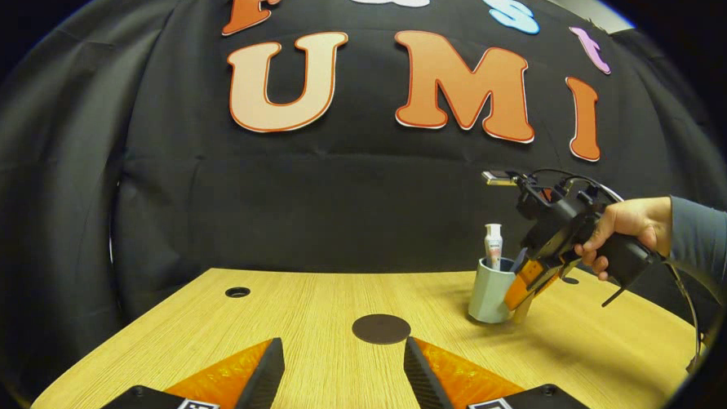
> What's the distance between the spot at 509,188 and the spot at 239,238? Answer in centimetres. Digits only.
73.7
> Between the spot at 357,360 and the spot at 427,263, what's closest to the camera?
spot at 357,360
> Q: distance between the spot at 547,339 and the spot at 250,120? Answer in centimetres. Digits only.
82.1
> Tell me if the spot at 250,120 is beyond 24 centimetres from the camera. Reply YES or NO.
YES
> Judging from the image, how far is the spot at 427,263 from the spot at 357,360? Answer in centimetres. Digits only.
40.8
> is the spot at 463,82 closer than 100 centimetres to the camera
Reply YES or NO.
YES
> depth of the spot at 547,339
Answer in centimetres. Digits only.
30.6
